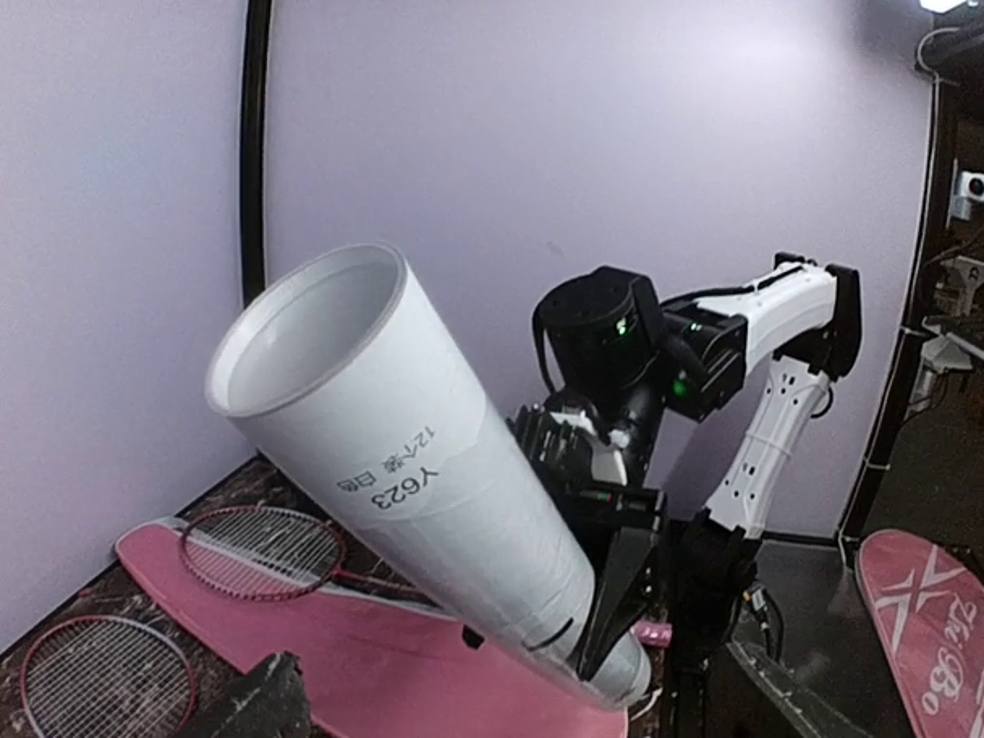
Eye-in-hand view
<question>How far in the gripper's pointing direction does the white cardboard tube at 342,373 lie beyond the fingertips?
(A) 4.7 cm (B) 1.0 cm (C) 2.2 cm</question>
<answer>(A)</answer>
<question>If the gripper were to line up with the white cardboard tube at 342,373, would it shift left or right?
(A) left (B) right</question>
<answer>(A)</answer>
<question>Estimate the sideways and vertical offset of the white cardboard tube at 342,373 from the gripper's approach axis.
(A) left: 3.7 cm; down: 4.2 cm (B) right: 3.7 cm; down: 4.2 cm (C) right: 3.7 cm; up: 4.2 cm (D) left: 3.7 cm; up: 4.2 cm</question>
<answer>(D)</answer>
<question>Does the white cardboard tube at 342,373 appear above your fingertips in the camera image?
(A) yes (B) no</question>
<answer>(A)</answer>
